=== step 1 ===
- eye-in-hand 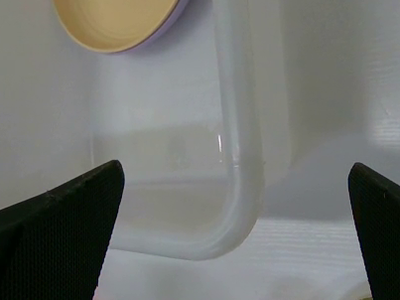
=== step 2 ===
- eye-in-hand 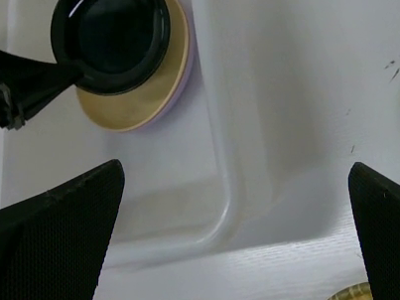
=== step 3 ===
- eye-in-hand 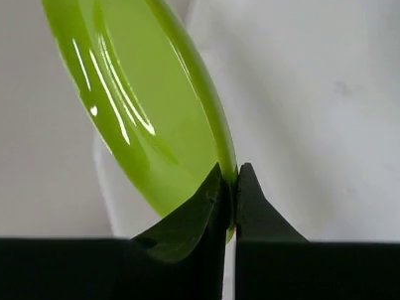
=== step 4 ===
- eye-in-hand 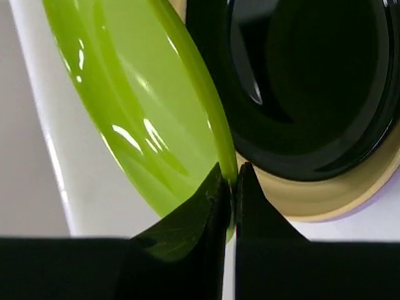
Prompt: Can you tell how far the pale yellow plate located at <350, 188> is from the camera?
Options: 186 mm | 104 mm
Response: 186 mm

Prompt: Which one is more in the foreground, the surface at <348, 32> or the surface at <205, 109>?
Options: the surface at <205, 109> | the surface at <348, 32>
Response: the surface at <205, 109>

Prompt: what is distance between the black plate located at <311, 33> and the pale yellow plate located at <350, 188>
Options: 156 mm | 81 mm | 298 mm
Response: 81 mm

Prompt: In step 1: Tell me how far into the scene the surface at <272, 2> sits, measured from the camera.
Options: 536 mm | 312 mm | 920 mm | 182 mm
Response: 312 mm

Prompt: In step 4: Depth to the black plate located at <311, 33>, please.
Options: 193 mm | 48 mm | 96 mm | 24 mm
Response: 193 mm

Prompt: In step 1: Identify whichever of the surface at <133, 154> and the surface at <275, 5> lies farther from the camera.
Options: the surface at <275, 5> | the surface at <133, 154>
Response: the surface at <133, 154>

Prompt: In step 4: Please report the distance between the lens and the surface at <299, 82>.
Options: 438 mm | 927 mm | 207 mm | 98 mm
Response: 207 mm

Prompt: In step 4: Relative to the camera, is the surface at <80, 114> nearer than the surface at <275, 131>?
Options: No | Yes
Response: No

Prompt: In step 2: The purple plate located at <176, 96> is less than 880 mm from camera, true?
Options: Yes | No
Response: Yes

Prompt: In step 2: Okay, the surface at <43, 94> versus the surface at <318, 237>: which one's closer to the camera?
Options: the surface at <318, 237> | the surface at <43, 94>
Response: the surface at <318, 237>

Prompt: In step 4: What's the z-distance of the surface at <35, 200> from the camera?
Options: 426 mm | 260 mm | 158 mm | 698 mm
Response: 698 mm

